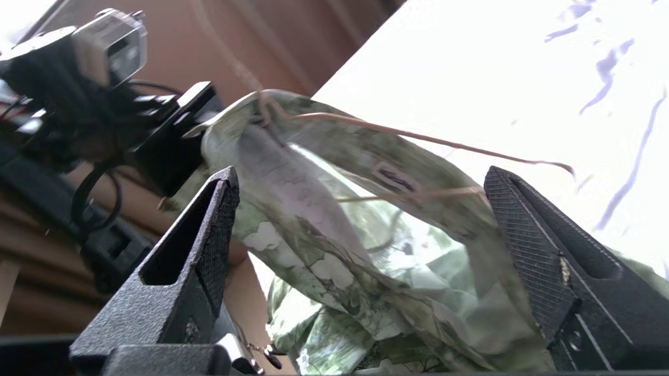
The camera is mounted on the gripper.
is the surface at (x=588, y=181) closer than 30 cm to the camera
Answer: no
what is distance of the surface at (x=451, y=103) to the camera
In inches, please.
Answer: approx. 24.7 in
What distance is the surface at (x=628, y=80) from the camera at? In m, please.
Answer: approx. 0.457 m
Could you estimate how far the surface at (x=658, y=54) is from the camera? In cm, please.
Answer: approx. 45.6 cm
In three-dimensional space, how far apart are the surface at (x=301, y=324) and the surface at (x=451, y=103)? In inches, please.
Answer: approx. 18.0 in
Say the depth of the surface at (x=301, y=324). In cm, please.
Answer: approx. 51.8 cm
